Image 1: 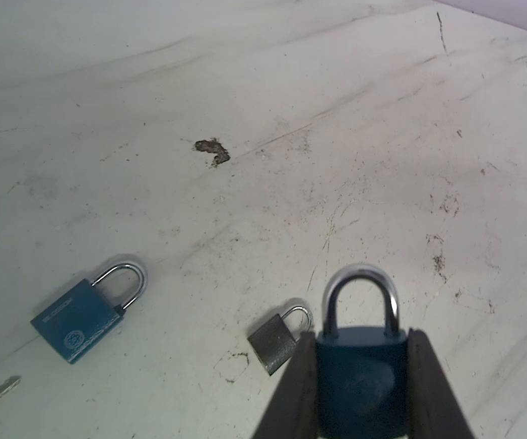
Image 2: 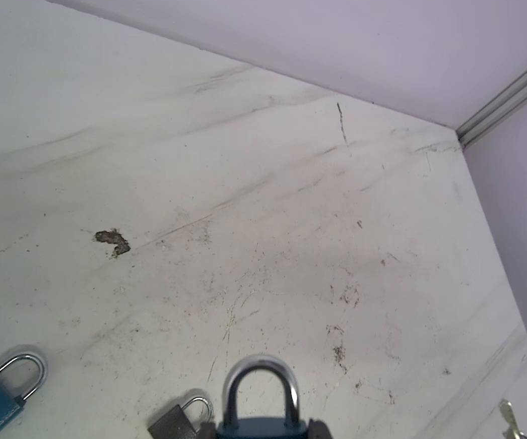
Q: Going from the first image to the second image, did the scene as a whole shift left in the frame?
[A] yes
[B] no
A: A
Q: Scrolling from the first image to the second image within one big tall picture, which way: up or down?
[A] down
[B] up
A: B
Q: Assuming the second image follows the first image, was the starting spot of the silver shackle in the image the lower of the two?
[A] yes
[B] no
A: B
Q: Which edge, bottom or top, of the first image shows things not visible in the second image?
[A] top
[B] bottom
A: B
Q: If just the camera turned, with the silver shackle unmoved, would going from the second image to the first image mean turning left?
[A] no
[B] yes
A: B
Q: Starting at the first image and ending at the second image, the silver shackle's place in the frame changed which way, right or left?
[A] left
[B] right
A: A
